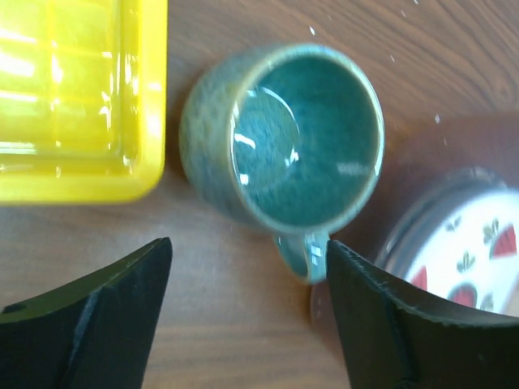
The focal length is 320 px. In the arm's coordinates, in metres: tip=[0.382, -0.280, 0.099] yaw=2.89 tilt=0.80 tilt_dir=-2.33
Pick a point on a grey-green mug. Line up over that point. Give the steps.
Grey-green mug: at (281, 123)
Spot straight below the gripper: (198, 214)
Error right in the picture: about 0.057 m
Error up in the picture: about 0.063 m
Picture right, in the arm's axes = (cos(yaw), sin(yaw)) = (cos(2.89), sin(2.89)) = (-0.969, 0.249)
Picture up, in the arm's axes = (-sin(yaw), cos(yaw)) = (-0.249, -0.969)
Move = error right * picture right + error up * picture up = 0.057 * (-0.969, 0.249) + 0.063 * (-0.249, -0.969) = (-0.071, -0.047) m
New position = tip + move = (0.382, -0.280) + (-0.071, -0.047) = (0.311, -0.327) m
Length of the move = sqrt((-0.071)^2 + (-0.047)^2) = 0.085 m
Lined up before moving (within 0.02 m)? 0.085 >= 0.02, so no
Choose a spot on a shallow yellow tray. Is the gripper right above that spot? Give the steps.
Shallow yellow tray: at (83, 61)
Spot straight below the gripper: (198, 214)
Error right in the picture: about -0.063 m
Error up in the picture: about 0.093 m
Picture right, in the arm's axes = (cos(yaw), sin(yaw)) = (cos(2.89), sin(2.89)) = (-0.969, 0.249)
Picture up, in the arm's axes = (-sin(yaw), cos(yaw)) = (-0.249, -0.969)
Move = error right * picture right + error up * picture up = -0.063 * (-0.969, 0.249) + 0.093 * (-0.249, -0.969) = (0.038, -0.106) m
New position = tip + move = (0.382, -0.280) + (0.038, -0.106) = (0.420, -0.386) m
Length of the move = sqrt(0.038^2 + (-0.106)^2) = 0.113 m
Lined up (within 0.02 m)? 0.113 >= 0.02, so no
